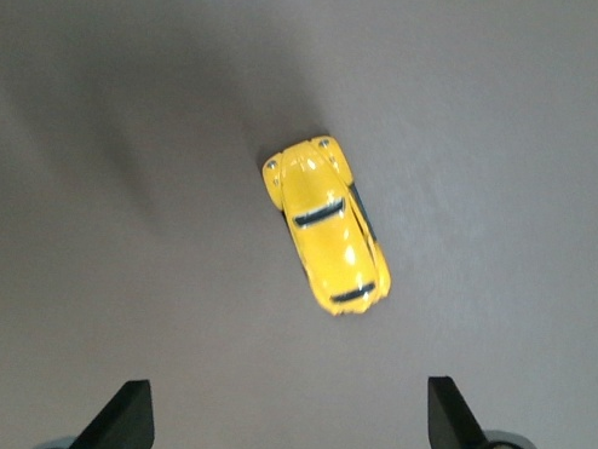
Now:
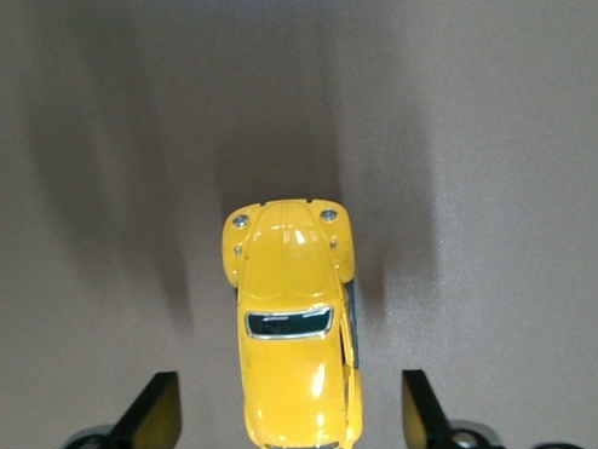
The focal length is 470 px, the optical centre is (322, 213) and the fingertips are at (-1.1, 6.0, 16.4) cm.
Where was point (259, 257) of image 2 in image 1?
[290, 182]
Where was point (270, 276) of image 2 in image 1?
[300, 191]
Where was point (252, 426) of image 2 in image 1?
[316, 285]
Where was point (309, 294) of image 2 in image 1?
[327, 194]
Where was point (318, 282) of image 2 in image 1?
[330, 186]
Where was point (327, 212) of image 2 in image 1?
[322, 142]
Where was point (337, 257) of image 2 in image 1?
[337, 168]
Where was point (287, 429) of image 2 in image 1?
[338, 280]
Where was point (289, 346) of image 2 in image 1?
[324, 227]
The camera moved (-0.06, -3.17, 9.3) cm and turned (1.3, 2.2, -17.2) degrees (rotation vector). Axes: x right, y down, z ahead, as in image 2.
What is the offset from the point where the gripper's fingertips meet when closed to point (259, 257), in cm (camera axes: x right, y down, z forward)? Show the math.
Match in image 1: (290, 182)
Lens distortion: small
Without the rotation = (290, 182) rotated by (-1.3, -2.2, 17.2) degrees = (281, 182)
Parallax in y = 182 - 257 = -75 px
Pixels from centre = 182 - 213 = -31 px
Depth = (focal length * move down - pixels from centre * move ahead) / parallax = (470 * (-3.17) - (-31) * 9.3) / (-75) = (-1489.9 - (-288.3)) / (-75) = -1201.6 / (-75) = 16.0 cm
Right of the camera = (x - centre x) * depth / focal length = (259 - 322) * 16.0 / 470 = -2.1 cm
Down from the camera = (y - centre y) * depth / focal length = (257 - 213) * 16.0 / 470 = 1.5 cm
From the fingertips = (right, down, depth) - fingertips = (-2.1, 1.5, 16.0) - (-1.1, 6.0, 16.4) = (-1.0, -4.5, -0.4) cm
Between the fingers? no
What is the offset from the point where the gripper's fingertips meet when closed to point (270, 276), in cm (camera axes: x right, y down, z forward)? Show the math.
Match in image 1: (300, 191)
Lens distortion: small
Without the rotation = (300, 191) rotated by (-1.3, -2.2, 17.2) degrees = (288, 193)
Parallax in y = 193 - 276 = -83 px
Pixels from centre = 193 - 213 = -20 px
Depth = (focal length * move down - pixels from centre * move ahead) / parallax = (470 * (-3.17) - (-20) * 9.3) / (-83) = (-1489.9 - (-186)) / (-83) = -1303.9 / (-83) = 15.7 cm
Right of the camera = (x - centre x) * depth / focal length = (270 - 322) * 15.7 / 470 = -1.7 cm
Down from the camera = (y - centre y) * depth / focal length = (276 - 213) * 15.7 / 470 = 2.1 cm
From the fingertips = (right, down, depth) - fingertips = (-1.7, 2.1, 15.7) - (-1.1, 6.0, 16.4) = (-0.6, -3.9, -0.7) cm
Between the fingers? no
